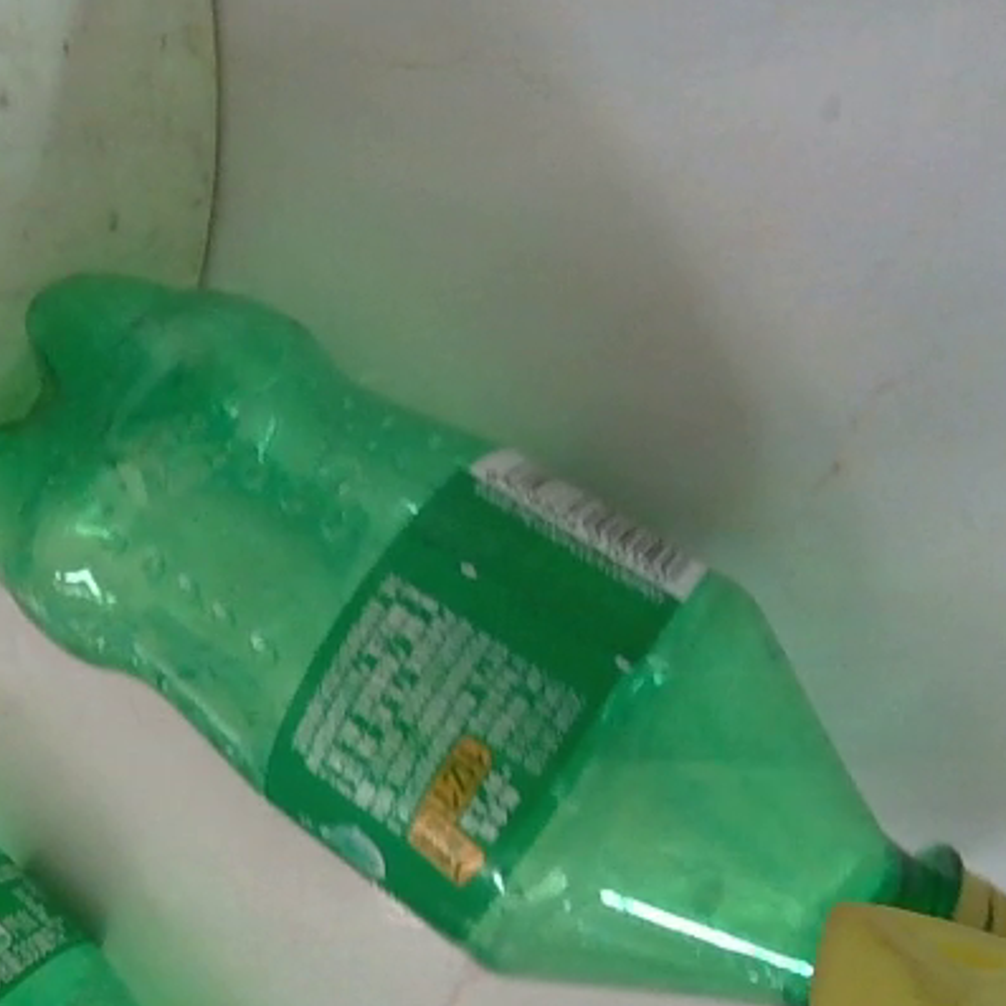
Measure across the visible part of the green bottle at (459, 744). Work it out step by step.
Actual span ≈ 5.2 cm
Endpoints: (364, 871), (629, 522)
Span in pixels = √((629 − 364)² + (871 − 522)²) = 438 px
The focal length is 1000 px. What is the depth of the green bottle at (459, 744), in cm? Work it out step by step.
Depth = focal length × actual span ÷ span in pixels = 1000 × 5.2 ÷ 438 = 11.9 cm
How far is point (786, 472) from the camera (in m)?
0.142
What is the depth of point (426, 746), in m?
0.112
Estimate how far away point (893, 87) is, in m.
0.123
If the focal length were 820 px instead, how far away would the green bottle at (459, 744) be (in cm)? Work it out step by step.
Depth = focal length × actual span ÷ span in pixels = 820 × 5.2 ÷ 438 = 9.7 cm
